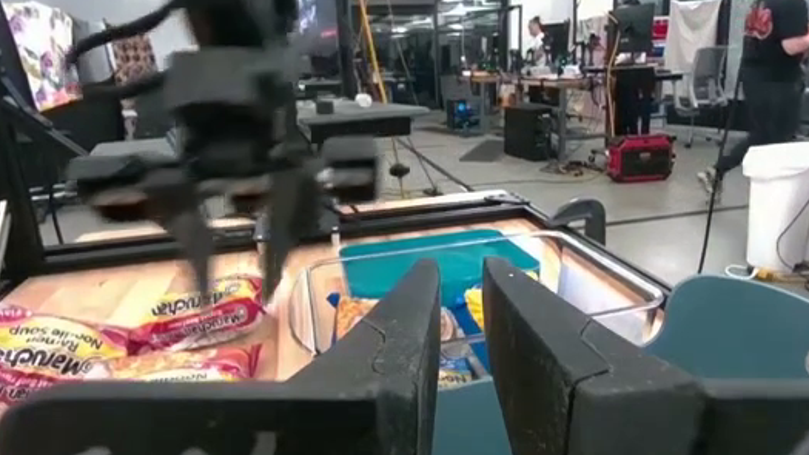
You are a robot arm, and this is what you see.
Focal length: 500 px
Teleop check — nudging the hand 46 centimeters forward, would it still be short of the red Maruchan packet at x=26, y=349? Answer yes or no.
No.

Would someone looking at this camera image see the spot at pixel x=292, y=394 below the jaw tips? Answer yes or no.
Yes.

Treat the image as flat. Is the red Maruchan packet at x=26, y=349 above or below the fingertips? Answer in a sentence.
The red Maruchan packet at x=26, y=349 appears below the fingertips in the image.

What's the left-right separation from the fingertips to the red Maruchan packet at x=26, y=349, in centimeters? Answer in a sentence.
The off-center distance of the red Maruchan packet at x=26, y=349 from the gripper centerline is 31.3 centimeters left.

